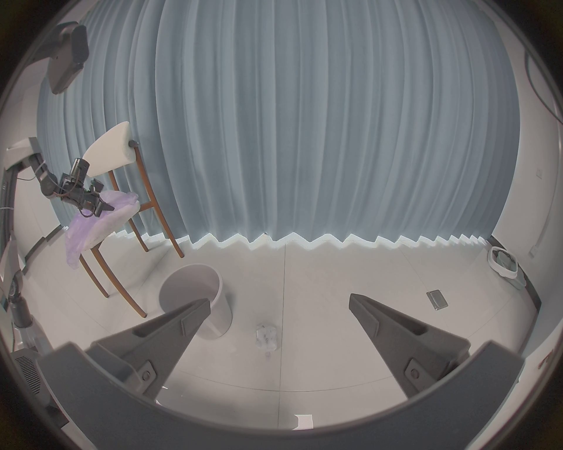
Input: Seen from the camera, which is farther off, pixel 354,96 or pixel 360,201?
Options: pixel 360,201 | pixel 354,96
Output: pixel 360,201
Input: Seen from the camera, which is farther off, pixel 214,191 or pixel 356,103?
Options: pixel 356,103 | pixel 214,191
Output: pixel 214,191
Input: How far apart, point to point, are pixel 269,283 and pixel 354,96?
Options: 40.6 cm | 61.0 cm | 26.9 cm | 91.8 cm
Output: 91.8 cm
